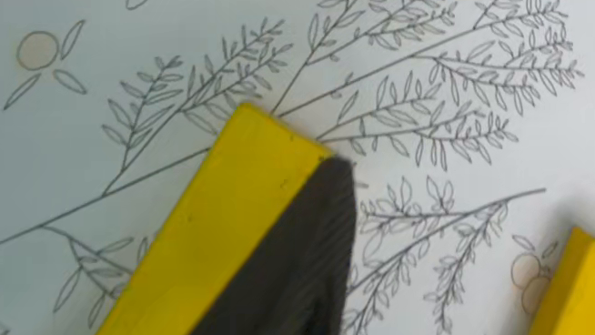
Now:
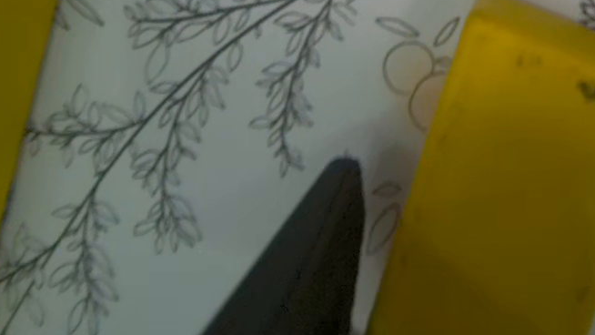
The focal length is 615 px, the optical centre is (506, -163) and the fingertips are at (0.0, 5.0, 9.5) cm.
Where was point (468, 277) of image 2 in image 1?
out of view
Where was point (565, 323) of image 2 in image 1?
out of view
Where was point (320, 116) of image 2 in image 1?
[469, 297]
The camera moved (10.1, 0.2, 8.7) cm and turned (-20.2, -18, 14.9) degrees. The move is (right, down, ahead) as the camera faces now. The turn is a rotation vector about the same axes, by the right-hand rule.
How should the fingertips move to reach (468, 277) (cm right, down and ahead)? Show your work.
Match in image 1: out of view, so can't triangulate
Depth: about 8.6 cm
Right of the camera: about -0.6 cm
Down from the camera: about 5.8 cm
Offset = (right, down, depth) - fingertips = (-0.6, 5.8, 8.6) - (0.0, 5.0, 9.5) = (-0.6, 0.8, -0.9) cm
Between the fingers? yes
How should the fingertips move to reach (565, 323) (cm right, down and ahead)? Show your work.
Match in image 1: out of view, so can't triangulate
Depth: about 8.5 cm
Right of the camera: about 0.8 cm
Down from the camera: about 6.3 cm
Offset = (right, down, depth) - fingertips = (0.8, 6.3, 8.5) - (0.0, 5.0, 9.5) = (0.8, 1.3, -1.0) cm
Between the fingers? yes
